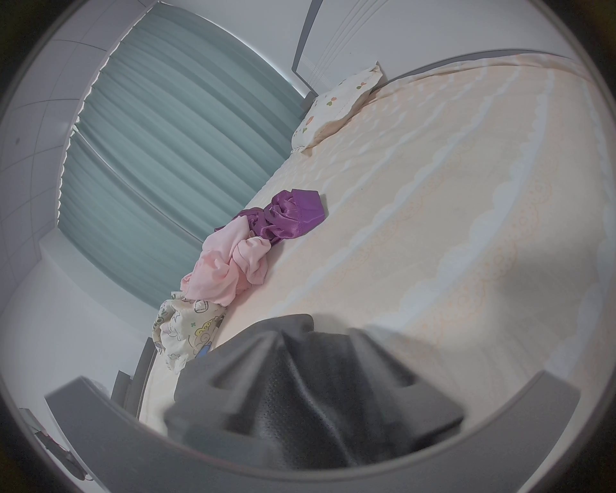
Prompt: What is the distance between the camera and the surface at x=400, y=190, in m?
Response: 0.139 meters

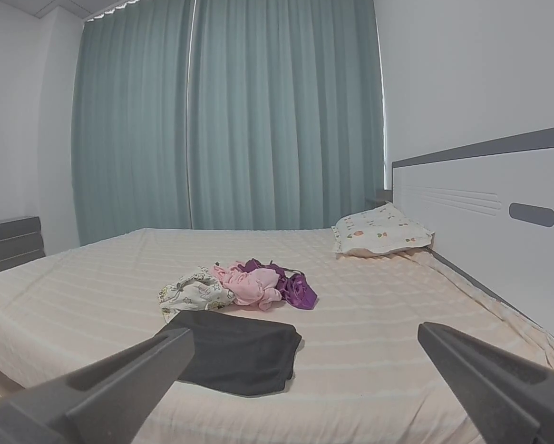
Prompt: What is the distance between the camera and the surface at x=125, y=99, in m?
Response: 2.127 meters

